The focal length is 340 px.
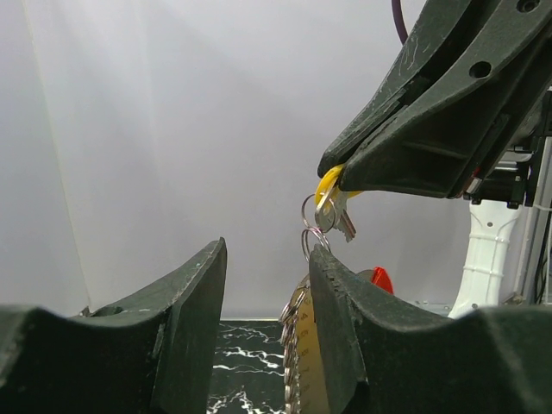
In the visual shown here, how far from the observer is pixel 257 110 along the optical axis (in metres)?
0.666

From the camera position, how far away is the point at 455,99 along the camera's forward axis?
148mm

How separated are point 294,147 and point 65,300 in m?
0.637

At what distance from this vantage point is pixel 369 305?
79 millimetres

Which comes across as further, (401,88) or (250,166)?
(250,166)

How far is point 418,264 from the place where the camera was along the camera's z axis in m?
0.758

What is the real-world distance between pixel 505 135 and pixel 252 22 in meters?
0.558

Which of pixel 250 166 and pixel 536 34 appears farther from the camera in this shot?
pixel 250 166

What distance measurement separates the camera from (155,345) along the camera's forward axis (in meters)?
0.062

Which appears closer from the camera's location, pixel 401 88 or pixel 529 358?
pixel 529 358

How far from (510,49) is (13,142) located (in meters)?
0.781

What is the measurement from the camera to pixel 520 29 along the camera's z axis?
14.4 centimetres

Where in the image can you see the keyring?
[315, 240]

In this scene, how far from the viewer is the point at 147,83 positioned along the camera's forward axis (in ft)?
2.198

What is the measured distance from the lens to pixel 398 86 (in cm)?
15.9

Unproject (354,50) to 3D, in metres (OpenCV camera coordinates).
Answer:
(0.156, -0.291, 0.615)

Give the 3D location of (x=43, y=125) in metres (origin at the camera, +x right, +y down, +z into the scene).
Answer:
(-0.480, -0.178, 0.710)

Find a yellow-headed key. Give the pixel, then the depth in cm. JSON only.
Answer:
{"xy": [327, 186], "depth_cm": 14.6}

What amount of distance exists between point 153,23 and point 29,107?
12.01 inches
